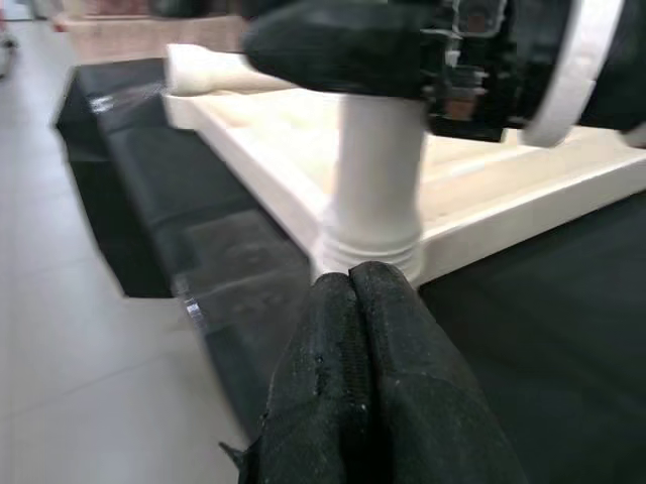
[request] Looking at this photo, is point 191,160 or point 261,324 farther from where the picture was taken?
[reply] point 191,160
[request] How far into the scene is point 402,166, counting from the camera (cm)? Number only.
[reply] 15.5
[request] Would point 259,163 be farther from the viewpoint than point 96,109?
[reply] no
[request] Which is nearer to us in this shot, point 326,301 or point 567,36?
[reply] point 326,301
